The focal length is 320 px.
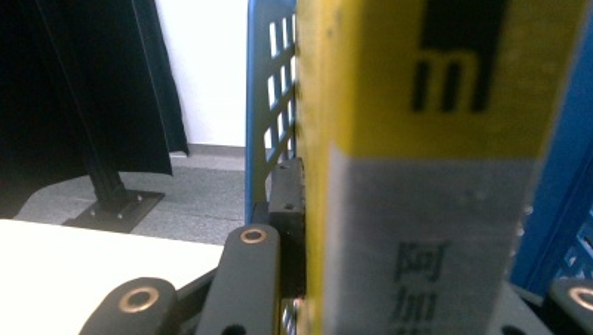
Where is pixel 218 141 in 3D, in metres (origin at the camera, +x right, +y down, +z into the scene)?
(-0.458, -0.153, 1.904)

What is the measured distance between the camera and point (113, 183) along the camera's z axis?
1.434 m

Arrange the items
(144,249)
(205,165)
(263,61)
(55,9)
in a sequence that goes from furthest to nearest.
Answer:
(205,165), (55,9), (144,249), (263,61)

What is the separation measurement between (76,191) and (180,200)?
0.576 m

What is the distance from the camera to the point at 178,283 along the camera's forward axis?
33.5 centimetres

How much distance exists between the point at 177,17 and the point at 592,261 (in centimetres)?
179.4

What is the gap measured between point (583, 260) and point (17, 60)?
1.570 m

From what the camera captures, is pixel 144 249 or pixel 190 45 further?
pixel 190 45

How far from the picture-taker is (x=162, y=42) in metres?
1.661

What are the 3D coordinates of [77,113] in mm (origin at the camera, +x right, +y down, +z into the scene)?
(-844, -209, 1244)

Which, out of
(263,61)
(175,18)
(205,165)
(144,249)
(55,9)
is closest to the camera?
(263,61)

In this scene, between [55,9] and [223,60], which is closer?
[55,9]

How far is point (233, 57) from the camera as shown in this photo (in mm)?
1630

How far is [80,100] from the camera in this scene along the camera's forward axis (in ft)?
4.045

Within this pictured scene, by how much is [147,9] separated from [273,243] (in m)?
1.791

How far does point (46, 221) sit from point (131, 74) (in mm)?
812

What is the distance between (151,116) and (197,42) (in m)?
0.554

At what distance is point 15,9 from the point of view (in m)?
1.101

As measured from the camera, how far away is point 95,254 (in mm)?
378

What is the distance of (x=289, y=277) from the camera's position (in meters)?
0.086

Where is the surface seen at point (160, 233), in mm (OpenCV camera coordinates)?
(-574, 279, 1370)

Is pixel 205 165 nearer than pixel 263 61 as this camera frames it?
No

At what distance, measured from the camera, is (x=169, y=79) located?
1746 mm
